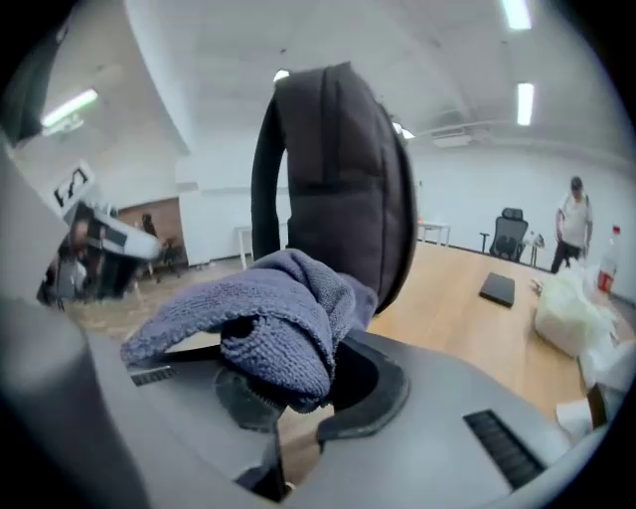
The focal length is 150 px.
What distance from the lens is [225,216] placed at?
110.72 inches

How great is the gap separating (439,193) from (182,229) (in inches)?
247.68

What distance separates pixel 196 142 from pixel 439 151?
19.260ft

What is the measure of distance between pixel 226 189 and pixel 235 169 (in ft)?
1.467

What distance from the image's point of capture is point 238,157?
2.584 metres

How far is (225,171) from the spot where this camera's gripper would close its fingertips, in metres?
3.463

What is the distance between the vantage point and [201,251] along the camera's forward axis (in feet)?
8.846

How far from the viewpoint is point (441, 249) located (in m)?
0.596

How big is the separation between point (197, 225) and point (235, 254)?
99.8cm

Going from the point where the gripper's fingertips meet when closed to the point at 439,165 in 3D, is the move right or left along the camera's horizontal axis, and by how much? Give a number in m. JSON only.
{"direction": "right", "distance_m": 3.477}

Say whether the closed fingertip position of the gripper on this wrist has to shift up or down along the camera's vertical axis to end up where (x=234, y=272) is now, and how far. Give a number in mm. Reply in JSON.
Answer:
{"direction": "down", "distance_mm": 290}

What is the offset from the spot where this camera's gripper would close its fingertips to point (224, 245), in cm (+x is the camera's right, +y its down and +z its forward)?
(-193.8, -22.3, 283.2)

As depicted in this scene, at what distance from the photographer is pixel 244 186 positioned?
2.840 meters

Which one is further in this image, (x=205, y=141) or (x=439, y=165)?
(x=439, y=165)

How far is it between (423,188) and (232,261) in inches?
215.55

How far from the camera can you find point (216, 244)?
2.841 meters

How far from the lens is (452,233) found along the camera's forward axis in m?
3.203

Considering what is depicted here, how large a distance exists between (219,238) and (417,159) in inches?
228.38

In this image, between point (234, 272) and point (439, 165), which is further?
point (439, 165)

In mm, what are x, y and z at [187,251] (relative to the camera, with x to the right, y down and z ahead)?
(-2600, -40, 2530)

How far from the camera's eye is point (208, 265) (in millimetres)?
2676

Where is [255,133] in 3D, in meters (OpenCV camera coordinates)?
(-1.246, -2.515, 2.566)

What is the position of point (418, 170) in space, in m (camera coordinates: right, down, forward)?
(3.158, -2.513, 3.716)

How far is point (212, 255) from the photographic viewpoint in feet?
9.337
